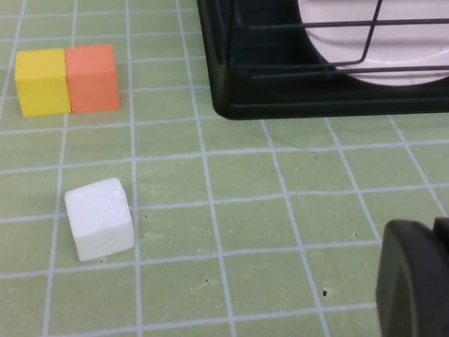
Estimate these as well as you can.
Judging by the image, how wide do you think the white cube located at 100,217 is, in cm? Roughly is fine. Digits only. 3
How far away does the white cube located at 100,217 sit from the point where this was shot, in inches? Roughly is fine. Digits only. 13
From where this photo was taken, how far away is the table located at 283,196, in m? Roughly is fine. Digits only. 0.39
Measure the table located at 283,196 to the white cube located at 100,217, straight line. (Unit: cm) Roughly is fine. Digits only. 13
